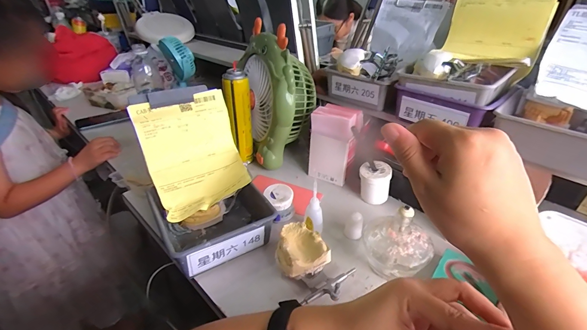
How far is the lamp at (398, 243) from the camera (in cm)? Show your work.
Opposite edges: (381, 216), (410, 276)
Real span ≈ 9.2 cm
Span in the image = √((410 - 381)² + (276 - 216)²) = 67 px
Focal length ≈ 290 px
Distance = focal length × real span / span in the image = 290 × 9.2 / 67 = 39.8 cm
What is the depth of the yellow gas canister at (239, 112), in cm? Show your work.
Opposite edges: (230, 68), (251, 161)
Real span ≈ 20.1 cm
Span in the image = √((251 - 230)² + (161 - 68)²) = 95 px
Distance = focal length × real span / span in the image = 290 × 20.1 / 95 = 61.4 cm
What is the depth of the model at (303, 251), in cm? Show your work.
Opposite edges: (284, 224), (315, 272)
Real span ≈ 8.1 cm
Span in the image = √((315 - 284)² + (272 - 224)²) = 57 px
Distance = focal length × real span / span in the image = 290 × 8.1 / 57 = 41.2 cm
